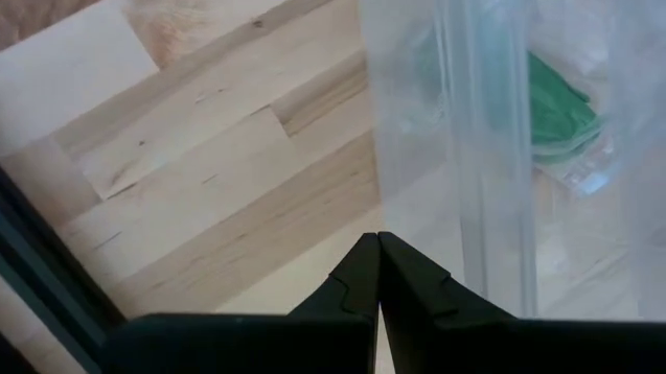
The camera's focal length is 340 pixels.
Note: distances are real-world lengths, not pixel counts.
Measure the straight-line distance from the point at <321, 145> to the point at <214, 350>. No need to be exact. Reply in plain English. A string stretched from the point at <321, 145> to the point at <214, 350> would measure 18 centimetres.
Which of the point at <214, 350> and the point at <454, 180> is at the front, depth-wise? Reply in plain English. Of the point at <454, 180> and the point at <214, 350>, the one nearer the lens is the point at <214, 350>.
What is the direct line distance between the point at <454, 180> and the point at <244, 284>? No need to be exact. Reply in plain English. The distance from the point at <454, 180> to the point at <244, 284> is 16 centimetres.
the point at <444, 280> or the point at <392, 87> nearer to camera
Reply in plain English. Looking at the point at <444, 280> and the point at <392, 87>, the camera sits closer to the point at <444, 280>.
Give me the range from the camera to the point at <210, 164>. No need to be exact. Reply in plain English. Along the camera's viewing axis, the point at <210, 164> is 20 centimetres out.
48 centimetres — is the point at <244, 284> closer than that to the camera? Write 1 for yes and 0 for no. 1
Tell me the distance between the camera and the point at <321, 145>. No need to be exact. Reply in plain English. In camera coordinates, the point at <321, 145> has a depth of 21 centimetres.
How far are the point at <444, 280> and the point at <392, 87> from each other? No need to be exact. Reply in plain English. In the real scene, the point at <444, 280> and the point at <392, 87> are separated by 17 centimetres, point to point.
